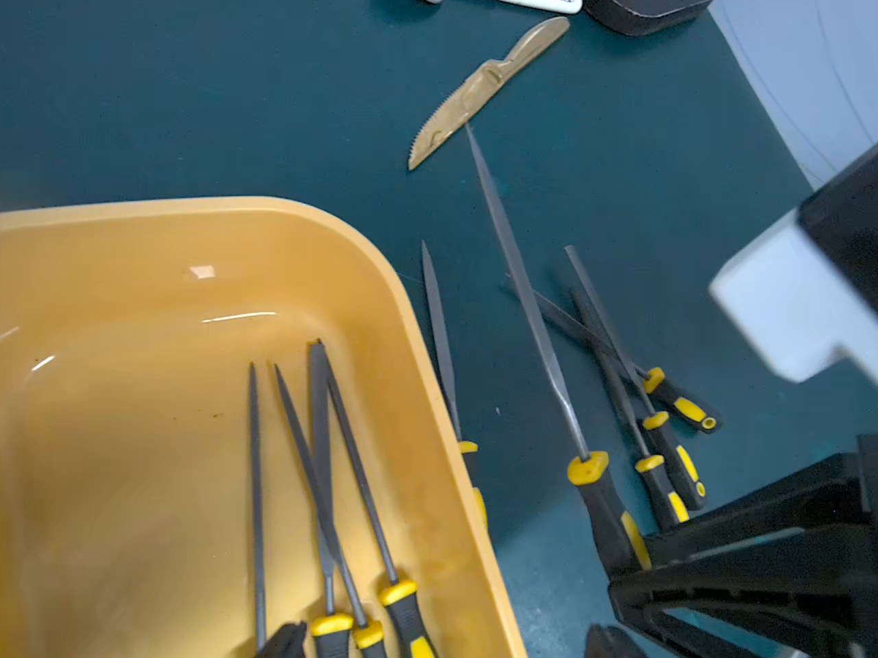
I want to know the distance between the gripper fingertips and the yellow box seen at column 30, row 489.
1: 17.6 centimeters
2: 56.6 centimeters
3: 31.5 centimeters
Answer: 1
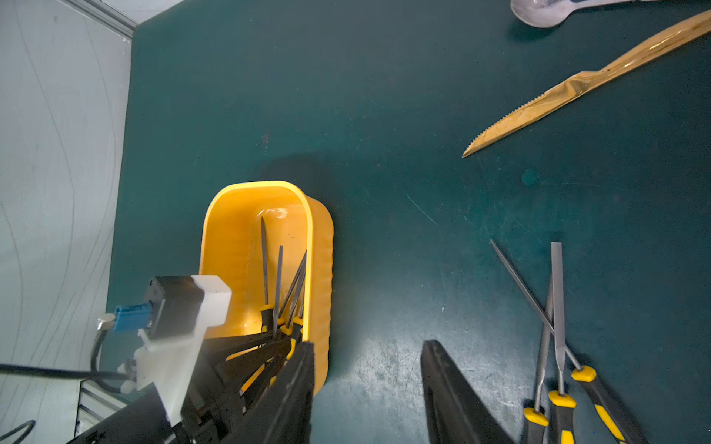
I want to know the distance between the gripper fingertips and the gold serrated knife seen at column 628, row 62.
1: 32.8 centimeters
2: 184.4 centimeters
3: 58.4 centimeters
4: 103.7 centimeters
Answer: 1
